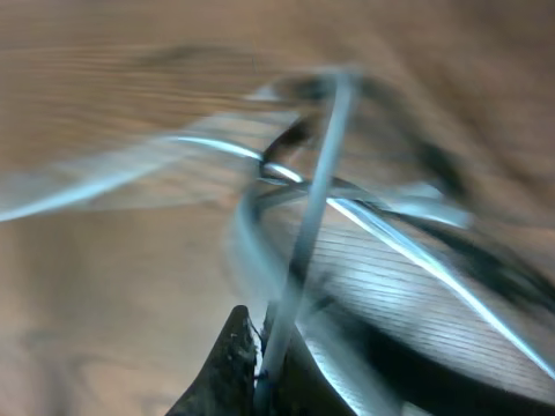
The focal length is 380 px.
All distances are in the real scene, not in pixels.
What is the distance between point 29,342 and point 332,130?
0.466 metres

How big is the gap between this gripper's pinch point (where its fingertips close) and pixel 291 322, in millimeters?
207

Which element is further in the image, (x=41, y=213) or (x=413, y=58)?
(x=41, y=213)

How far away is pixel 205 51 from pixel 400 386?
0.944 feet

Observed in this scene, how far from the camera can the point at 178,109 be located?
313 mm

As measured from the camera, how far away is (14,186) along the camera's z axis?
42.8cm

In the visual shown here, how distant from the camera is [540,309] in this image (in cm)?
22.5

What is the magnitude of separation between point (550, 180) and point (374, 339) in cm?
14.5

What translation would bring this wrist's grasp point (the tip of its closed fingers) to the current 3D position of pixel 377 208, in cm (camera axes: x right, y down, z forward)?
(7.3, -3.4, 16.1)

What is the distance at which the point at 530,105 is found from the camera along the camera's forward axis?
0.705ft

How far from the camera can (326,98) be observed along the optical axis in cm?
26.0

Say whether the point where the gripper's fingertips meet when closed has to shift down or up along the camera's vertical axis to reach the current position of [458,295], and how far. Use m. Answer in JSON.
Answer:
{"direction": "down", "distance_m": 0.020}

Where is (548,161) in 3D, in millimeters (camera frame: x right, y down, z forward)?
(147, -26, 215)

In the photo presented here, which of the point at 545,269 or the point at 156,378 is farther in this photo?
the point at 156,378

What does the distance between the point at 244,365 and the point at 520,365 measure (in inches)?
9.19

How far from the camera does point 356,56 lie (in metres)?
0.248

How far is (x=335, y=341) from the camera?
280 mm

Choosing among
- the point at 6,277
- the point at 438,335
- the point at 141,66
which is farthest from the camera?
the point at 6,277

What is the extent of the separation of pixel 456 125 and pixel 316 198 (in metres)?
0.098

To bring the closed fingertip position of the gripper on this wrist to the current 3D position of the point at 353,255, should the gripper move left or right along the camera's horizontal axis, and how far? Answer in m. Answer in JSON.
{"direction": "right", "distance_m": 0.060}

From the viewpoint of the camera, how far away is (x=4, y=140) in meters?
0.426

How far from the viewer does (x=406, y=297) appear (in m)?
0.256

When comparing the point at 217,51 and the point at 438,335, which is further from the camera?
the point at 217,51

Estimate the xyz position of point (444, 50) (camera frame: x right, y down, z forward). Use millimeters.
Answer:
(98, -93, 228)

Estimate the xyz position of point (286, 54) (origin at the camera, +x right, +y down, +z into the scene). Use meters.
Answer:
(0.006, -0.109, 0.268)

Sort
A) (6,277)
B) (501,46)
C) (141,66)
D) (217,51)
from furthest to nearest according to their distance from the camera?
(6,277) > (141,66) > (217,51) > (501,46)

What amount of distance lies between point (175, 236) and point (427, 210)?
0.207 meters
